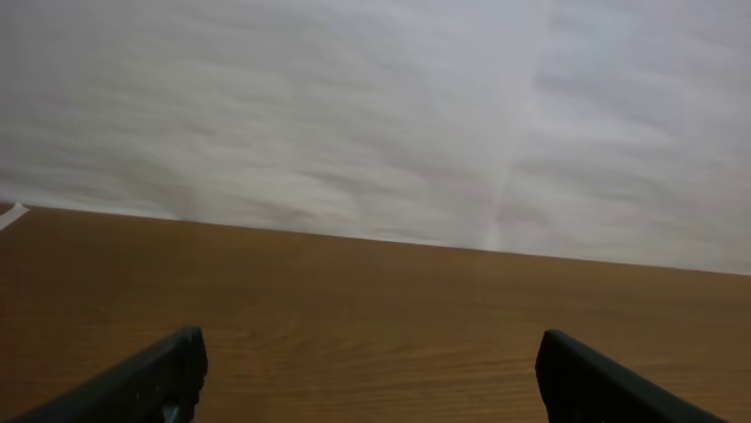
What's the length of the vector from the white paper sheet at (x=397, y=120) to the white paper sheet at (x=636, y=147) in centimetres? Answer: 40.6 centimetres
